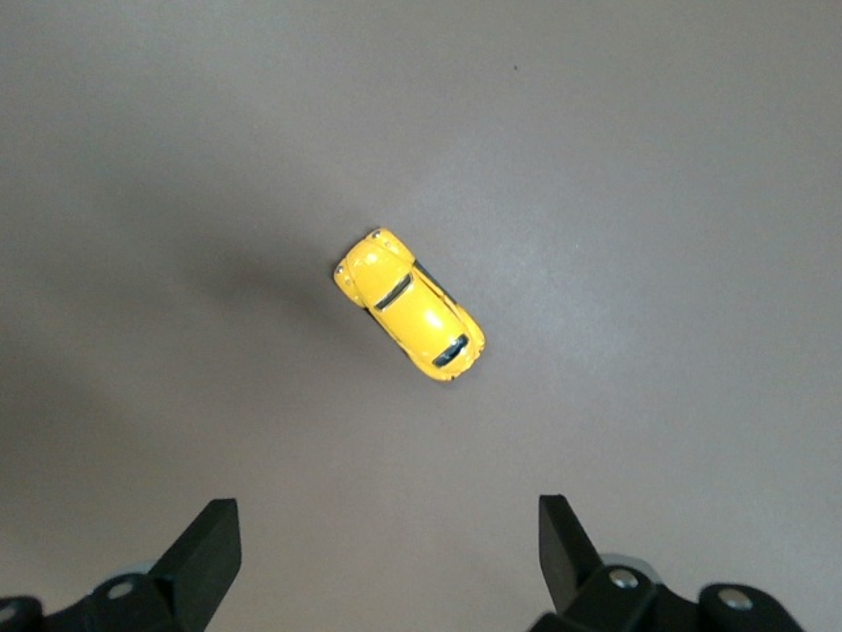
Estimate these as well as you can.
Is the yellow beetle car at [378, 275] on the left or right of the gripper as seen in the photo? left
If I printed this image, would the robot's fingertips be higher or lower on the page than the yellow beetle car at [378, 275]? lower
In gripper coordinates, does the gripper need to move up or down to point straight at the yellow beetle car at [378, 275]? up
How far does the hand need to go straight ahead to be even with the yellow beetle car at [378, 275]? ~14.7 cm
